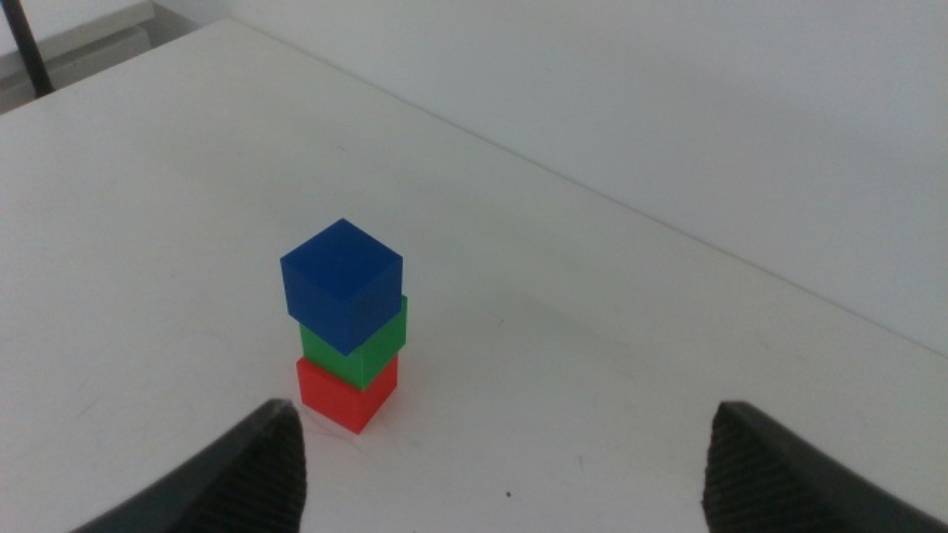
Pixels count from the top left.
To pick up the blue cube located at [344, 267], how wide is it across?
~7.2 cm

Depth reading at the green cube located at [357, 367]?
~43.5 cm

